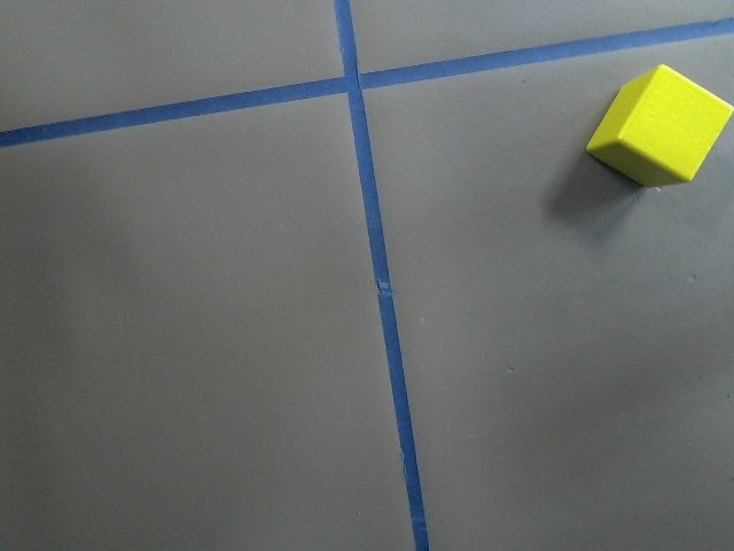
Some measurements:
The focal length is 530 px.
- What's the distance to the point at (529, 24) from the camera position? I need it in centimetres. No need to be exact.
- ~34 centimetres.
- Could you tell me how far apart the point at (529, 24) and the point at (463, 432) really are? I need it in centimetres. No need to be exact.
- ~27 centimetres.
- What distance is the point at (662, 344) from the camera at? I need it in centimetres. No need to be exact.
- ~36 centimetres.
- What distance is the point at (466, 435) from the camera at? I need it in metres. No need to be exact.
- ~0.37 metres.
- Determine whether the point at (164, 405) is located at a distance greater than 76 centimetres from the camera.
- No.
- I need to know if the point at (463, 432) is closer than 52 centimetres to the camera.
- Yes.
